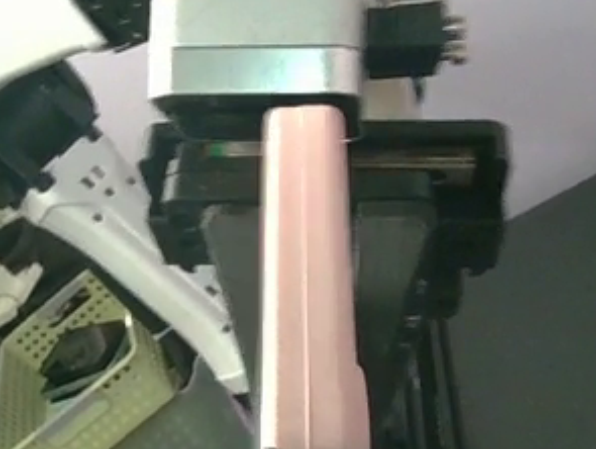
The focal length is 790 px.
What is the depth value of the spot at pixel (118, 172), in inches?
20.0
The spot at pixel (356, 203): more than 5 inches from the lens or not?
yes
How far does the camera sit from the spot at pixel (508, 73), in inches?
29.3
Distance of the spot at pixel (85, 71) from camera < 24 inches?
no
Kindly provide the distance between the spot at pixel (162, 110) and the spot at pixel (85, 71). Report lengths in inches.
26.8
In terms of distance to the camera, which is greater: the spot at pixel (162, 110) or the spot at pixel (39, 136)?
spot at pixel (39, 136)
